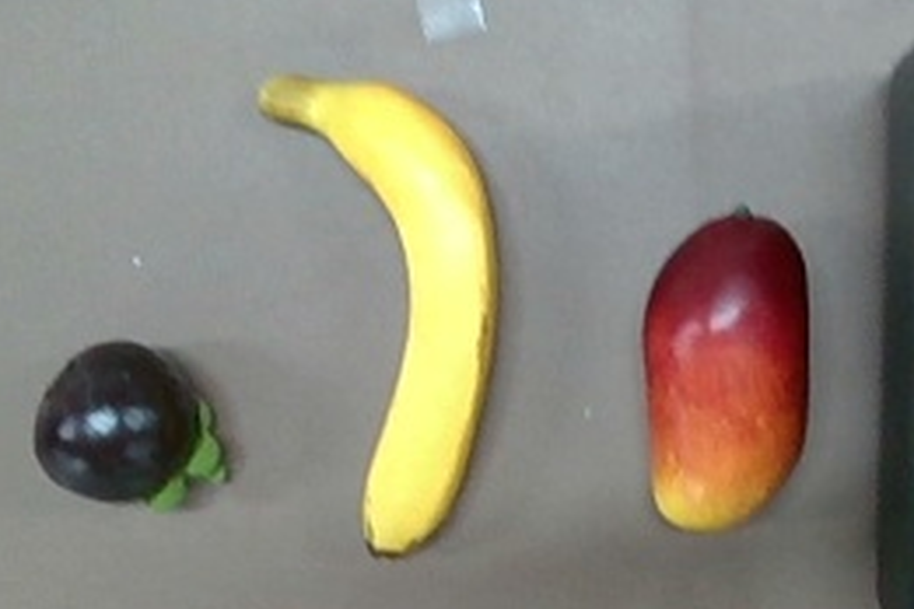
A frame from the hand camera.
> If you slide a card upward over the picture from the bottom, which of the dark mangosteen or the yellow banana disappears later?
the yellow banana
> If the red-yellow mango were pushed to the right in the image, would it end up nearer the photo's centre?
no
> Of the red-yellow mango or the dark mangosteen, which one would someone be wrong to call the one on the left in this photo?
the red-yellow mango
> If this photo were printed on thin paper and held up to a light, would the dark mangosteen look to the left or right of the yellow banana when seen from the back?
right
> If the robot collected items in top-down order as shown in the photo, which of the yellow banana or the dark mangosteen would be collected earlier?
the yellow banana
